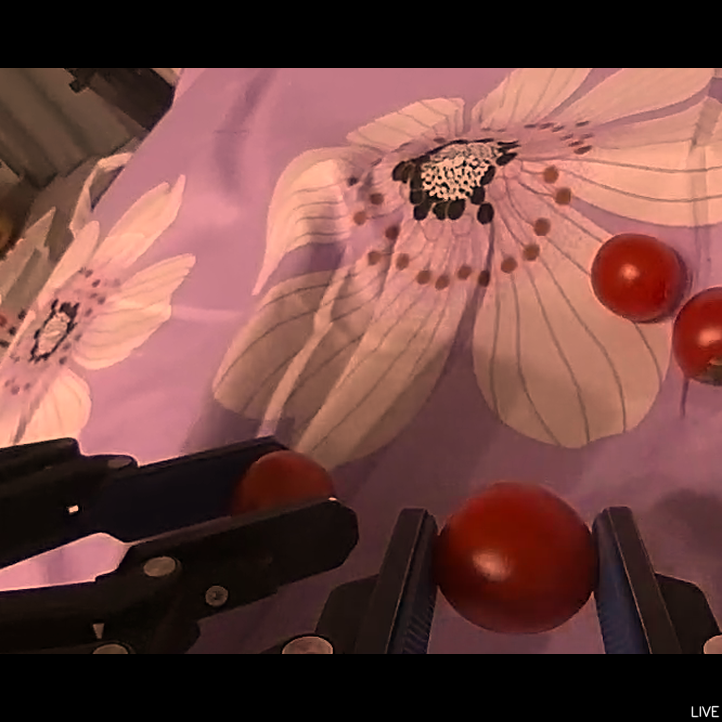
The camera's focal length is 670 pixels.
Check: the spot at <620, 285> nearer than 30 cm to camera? yes
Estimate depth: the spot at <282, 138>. 39.5 cm
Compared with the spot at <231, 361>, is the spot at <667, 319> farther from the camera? no
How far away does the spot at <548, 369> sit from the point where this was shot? 21.0 cm
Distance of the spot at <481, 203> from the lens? 24.1 cm
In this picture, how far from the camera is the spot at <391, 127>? 33.7 cm
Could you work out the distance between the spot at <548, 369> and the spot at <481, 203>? 7.1 cm
